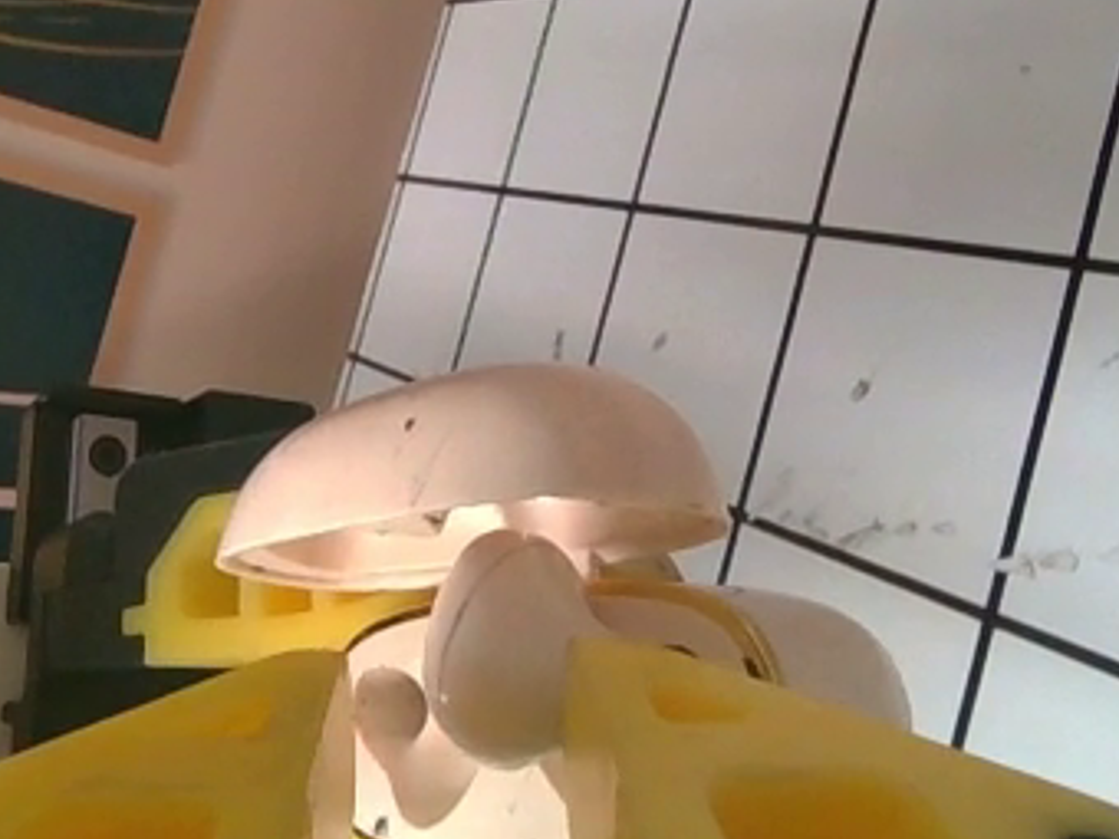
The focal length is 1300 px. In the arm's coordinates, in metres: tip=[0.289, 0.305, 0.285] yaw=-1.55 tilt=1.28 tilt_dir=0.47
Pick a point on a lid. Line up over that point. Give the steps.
Lid: pixel (373, 495)
Going straight down, the gripper lands at: (461, 711)
Error right in the image ≈ -0.008 m
Error up in the image ≈ 0.018 m
Image right, in the arm's axes = (cos(yaw), sin(yaw)) = (cos(-1.55), sin(-1.55)) = (0.021, -1.000)
Image up, in the arm's axes = (-sin(yaw), cos(yaw)) = (1.000, 0.021)
Move = error right × image right + error up × image up = -0.008 × (0.021, -1.000) + 0.018 × (1.000, 0.021) = (0.018, 0.008) m
New position = tip + move = (0.289, 0.305) + (0.018, 0.008) = (0.307, 0.313) m
Length of the move = √(0.018² + 0.008²) = 0.01970 m
Lined up already (within 0.02 m)? 0.01970 < 0.02, so yes
